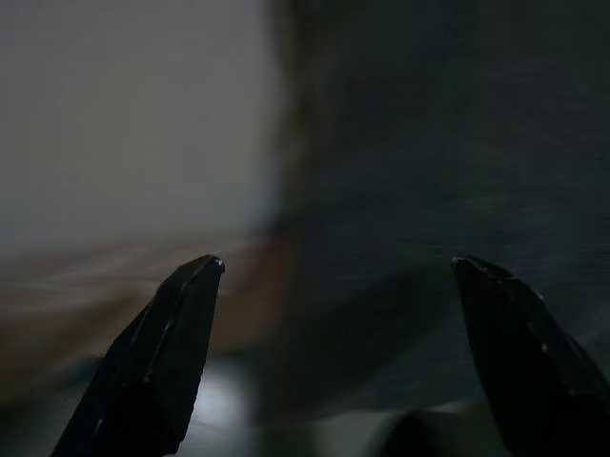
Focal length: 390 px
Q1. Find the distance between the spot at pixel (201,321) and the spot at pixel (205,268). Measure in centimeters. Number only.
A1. 1.3

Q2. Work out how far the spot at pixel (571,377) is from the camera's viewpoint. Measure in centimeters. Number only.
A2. 6.8

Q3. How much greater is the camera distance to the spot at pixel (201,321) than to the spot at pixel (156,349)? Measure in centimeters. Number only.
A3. 2.4

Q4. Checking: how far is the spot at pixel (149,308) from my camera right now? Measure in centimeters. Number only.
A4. 8.2

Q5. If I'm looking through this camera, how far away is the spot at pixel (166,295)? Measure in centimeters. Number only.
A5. 8.6

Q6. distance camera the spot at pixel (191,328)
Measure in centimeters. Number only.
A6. 8.7

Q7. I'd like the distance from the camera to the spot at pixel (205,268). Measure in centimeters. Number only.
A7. 9.9

